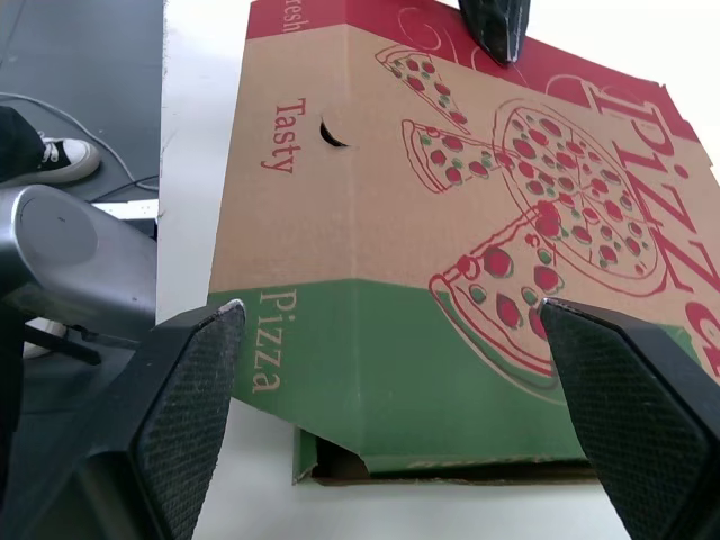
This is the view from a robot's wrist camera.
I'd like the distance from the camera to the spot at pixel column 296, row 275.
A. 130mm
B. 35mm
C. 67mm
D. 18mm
A
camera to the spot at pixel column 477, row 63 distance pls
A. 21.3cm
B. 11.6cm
A
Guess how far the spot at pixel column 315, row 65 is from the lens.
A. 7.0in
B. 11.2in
A
